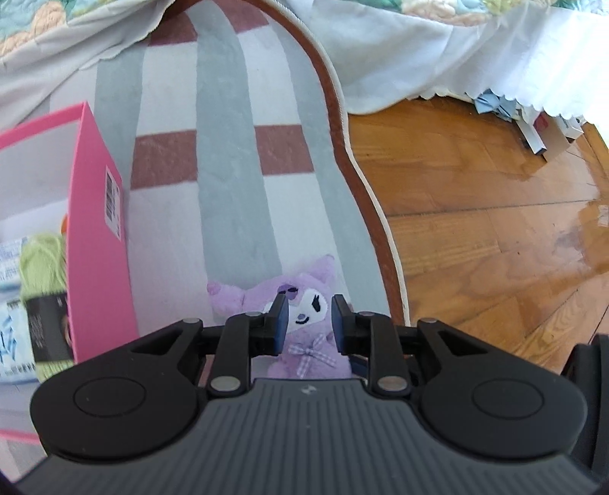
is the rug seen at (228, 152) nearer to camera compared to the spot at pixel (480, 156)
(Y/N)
Y
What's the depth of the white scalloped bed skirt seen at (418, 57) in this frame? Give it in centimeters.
27.5 centimeters
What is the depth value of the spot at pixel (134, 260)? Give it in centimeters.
20.7 centimeters
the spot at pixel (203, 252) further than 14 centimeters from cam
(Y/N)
Y
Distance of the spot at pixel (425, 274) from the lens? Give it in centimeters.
28.7 centimeters
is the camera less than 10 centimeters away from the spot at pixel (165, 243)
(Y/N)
N
